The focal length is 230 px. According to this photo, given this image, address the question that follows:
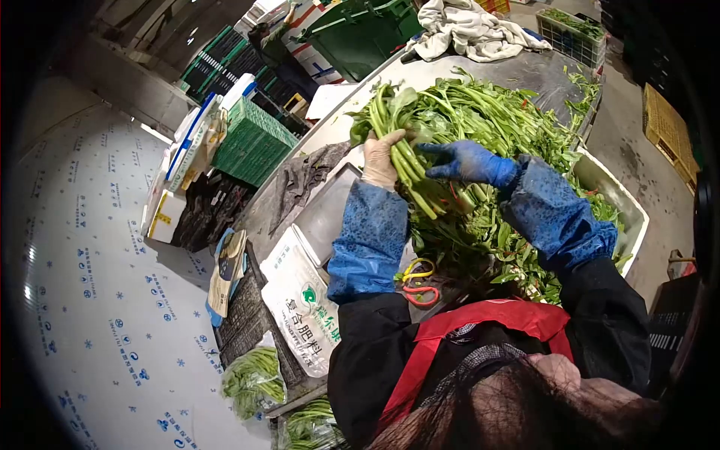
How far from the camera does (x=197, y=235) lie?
1481 mm

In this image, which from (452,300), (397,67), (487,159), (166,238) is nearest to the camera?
(487,159)

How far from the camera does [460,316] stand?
0.271 m

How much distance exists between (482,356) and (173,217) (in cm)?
173.8

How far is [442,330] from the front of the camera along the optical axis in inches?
10.64

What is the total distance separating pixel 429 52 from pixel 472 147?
1.105 m

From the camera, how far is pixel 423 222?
0.650 meters

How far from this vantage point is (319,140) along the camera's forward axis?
1206mm

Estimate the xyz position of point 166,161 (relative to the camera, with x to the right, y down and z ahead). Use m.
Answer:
(-1.379, -0.456, 1.169)

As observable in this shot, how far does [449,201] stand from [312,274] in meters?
0.607

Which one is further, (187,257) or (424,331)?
(187,257)

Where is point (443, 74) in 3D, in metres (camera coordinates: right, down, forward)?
(0.411, -0.743, 0.909)

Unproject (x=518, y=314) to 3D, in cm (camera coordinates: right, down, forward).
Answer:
(21.3, 12.0, 23.9)

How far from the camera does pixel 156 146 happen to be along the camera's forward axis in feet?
6.595

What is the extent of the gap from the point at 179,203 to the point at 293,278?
1001mm

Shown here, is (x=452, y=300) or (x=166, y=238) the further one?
(x=166, y=238)

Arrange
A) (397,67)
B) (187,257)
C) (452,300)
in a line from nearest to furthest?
(452,300)
(397,67)
(187,257)

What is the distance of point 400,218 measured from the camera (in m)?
0.395

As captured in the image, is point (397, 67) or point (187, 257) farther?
point (187, 257)

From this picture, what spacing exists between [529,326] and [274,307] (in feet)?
3.061

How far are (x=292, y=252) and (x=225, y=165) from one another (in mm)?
819

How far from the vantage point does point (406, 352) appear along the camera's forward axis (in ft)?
0.839

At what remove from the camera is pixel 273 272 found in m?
1.017
